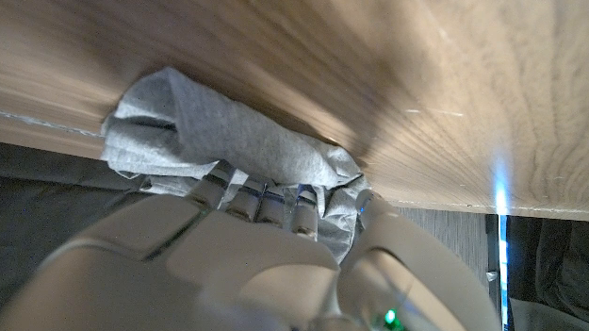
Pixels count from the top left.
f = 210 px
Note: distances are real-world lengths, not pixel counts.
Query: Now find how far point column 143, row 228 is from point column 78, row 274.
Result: 1.5 cm.
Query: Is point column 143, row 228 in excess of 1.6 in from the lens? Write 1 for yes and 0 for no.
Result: 1
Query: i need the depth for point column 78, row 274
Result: 4.7 cm.
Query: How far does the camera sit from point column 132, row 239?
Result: 5.6 cm.
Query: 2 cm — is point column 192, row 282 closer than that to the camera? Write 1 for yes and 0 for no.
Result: 0
